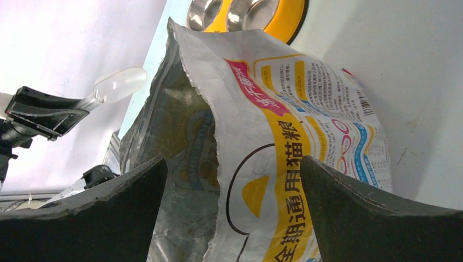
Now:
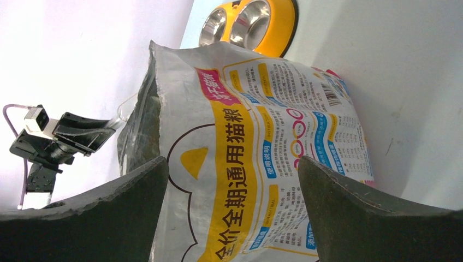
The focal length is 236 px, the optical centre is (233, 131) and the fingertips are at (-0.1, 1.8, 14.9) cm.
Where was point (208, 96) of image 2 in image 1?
[253, 101]
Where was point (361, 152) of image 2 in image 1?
[387, 165]
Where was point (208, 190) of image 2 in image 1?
[269, 229]
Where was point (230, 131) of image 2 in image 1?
[289, 152]
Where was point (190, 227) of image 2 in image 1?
out of view
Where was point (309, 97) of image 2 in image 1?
[344, 104]
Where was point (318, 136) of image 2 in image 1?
[357, 150]
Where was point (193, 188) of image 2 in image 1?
[253, 229]
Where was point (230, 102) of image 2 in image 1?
[280, 112]
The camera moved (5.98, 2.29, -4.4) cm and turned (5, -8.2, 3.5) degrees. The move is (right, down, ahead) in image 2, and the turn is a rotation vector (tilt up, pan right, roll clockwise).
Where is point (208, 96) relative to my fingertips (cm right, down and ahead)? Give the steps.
Match in image 1: (253, 101)
Lens distortion: small
Without the rotation = (253, 101) rotated by (-5, 8.2, -3.5) degrees = (286, 119)
Disparity in x = 286 - 208 = 78 px
Pixels from centre = 286 - 233 = 53 px
Depth = (focal length · move right - pixels from centre · move ahead) / disparity = (236 · 5.98 - 53 · (-4.4)) / 78 = (1411.28 - (-233.2)) / 78 = 1644.48 / 78 = 21.1 cm
Right of the camera = (x - centre x) · depth / focal length = (208 - 233) · 21.1 / 236 = -2.2 cm
Down from the camera = (y - centre y) · depth / focal length = (96 - 131) · 21.1 / 236 = -3.1 cm
From the fingertips = (right, down, depth) - fingertips = (-2.2, -3.1, 21.1) - (-0.1, 1.8, 14.9) = (-2.1, -4.9, 6.2) cm
Between the fingers? no
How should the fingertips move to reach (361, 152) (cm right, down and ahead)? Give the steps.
Match in image 1: (387, 165)
Lens distortion: small
Without the rotation = (387, 165) rotated by (-5, 8.2, -3.5) degrees = (446, 180)
Disparity in x = 446 - 361 = 85 px
Pixels from centre = 446 - 233 = 213 px
Depth = (focal length · move right - pixels from centre · move ahead) / disparity = (236 · 5.98 - 213 · (-4.4)) / 85 = (1411.28 - (-937.2)) / 85 = 2348.48 / 85 = 27.6 cm
Right of the camera = (x - centre x) · depth / focal length = (361 - 233) · 27.6 / 236 = 15.0 cm
Down from the camera = (y - centre y) · depth / focal length = (152 - 131) · 27.6 / 236 = 2.5 cm
From the fingertips = (right, down, depth) - fingertips = (15.0, 2.5, 27.6) - (-0.1, 1.8, 14.9) = (15.1, 0.7, 12.7) cm
Between the fingers? no
